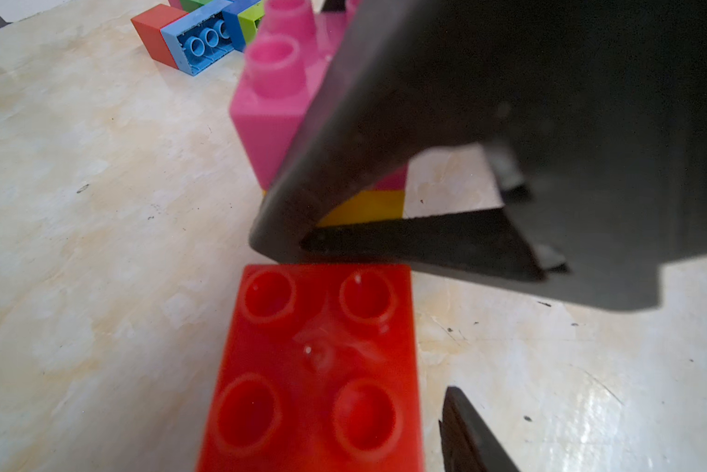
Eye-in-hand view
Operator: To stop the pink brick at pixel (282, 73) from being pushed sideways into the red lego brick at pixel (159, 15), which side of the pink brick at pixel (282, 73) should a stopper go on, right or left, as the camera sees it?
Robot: left
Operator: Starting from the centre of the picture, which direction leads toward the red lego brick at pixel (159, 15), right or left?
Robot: left
